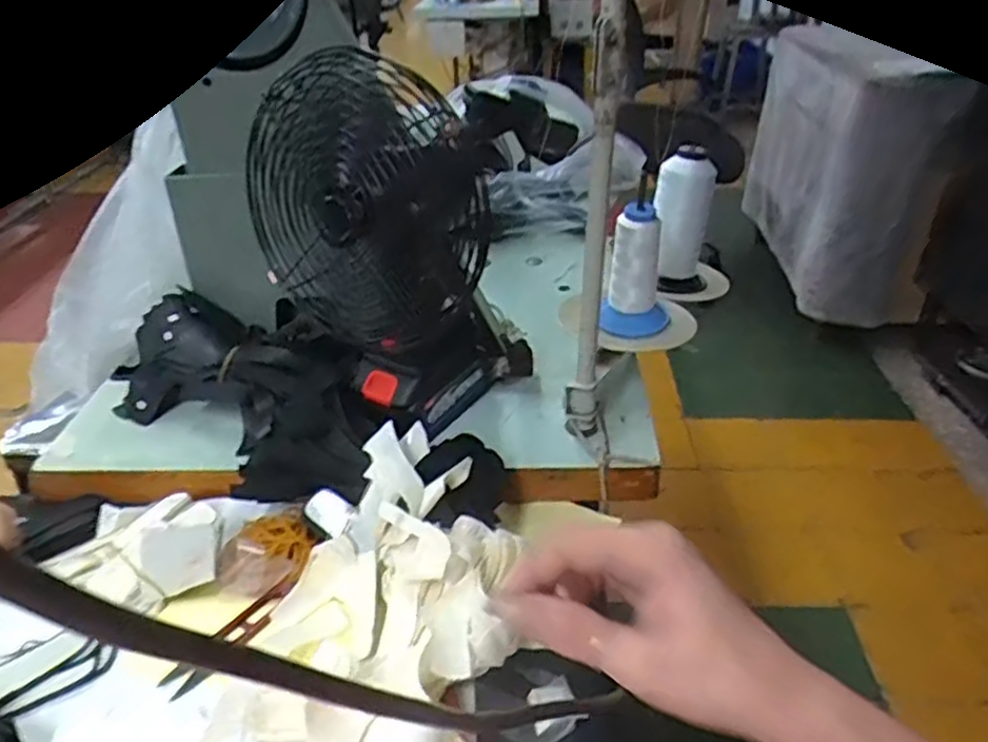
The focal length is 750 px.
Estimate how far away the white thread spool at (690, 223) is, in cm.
78.7
